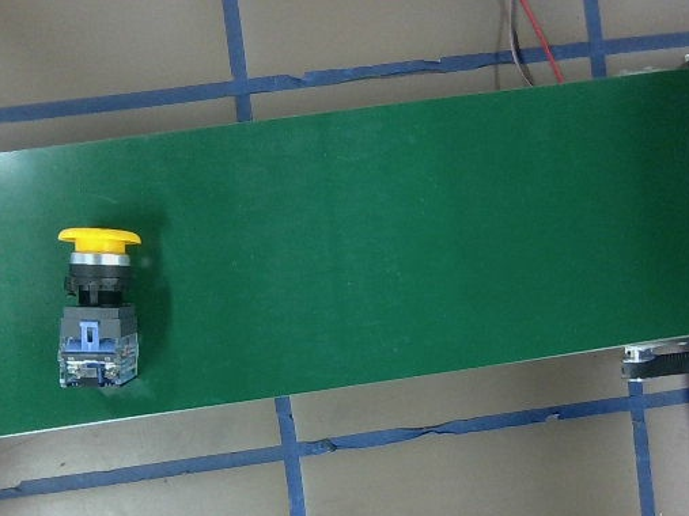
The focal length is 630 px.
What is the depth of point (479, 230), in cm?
35.0
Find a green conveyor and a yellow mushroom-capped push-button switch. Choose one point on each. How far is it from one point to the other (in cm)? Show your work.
Green conveyor: at (326, 250), depth ≈ 34.7 cm
Yellow mushroom-capped push-button switch: at (90, 239), depth ≈ 32.3 cm
Difference in the image plane ≈ 12.0 cm
Depth difference = 34.7 − 32.3 = 2.4 cm
Total distance = √(difference in the image plane² + depth difference²) = √(12.0² + 2.4²) = 12.2 cm
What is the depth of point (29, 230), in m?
0.34
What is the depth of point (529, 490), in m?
0.43
